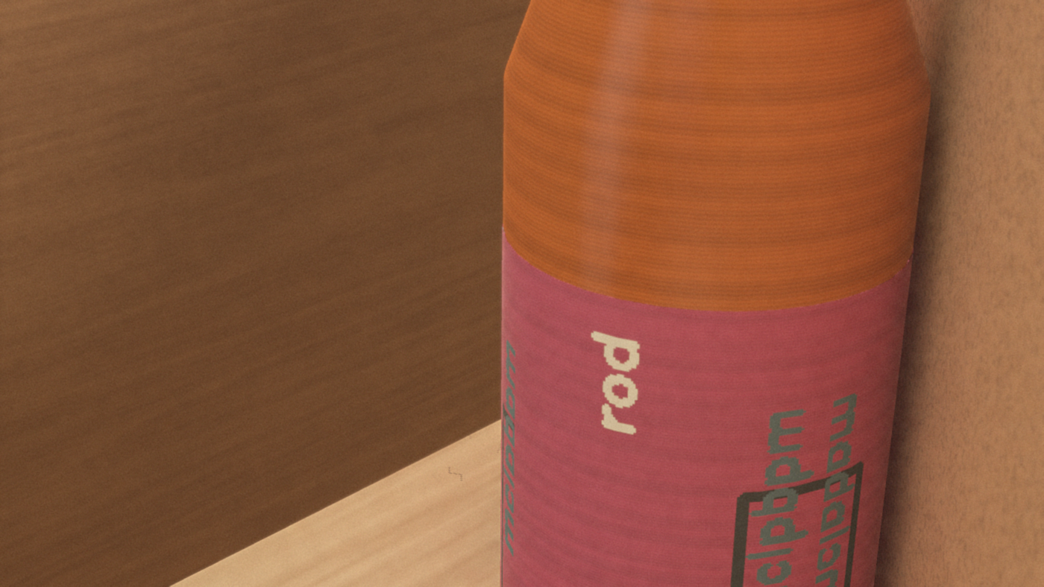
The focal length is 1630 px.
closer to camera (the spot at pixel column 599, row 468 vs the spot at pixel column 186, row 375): spot at pixel column 599, row 468
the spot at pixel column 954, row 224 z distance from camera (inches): 8.4
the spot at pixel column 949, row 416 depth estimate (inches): 8.2
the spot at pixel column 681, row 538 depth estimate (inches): 9.0
